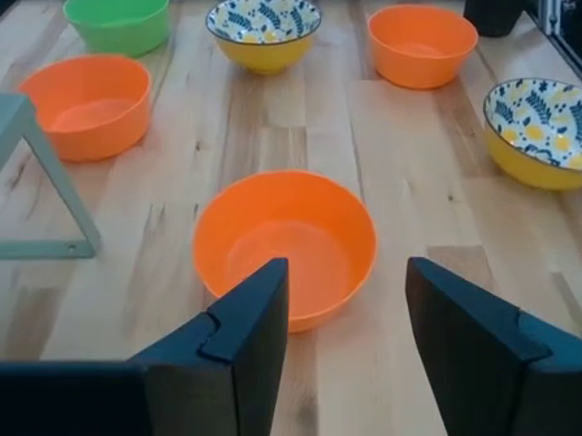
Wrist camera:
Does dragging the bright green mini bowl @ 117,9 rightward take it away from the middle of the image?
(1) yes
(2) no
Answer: (2) no
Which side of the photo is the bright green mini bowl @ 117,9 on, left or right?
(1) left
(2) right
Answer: (1) left
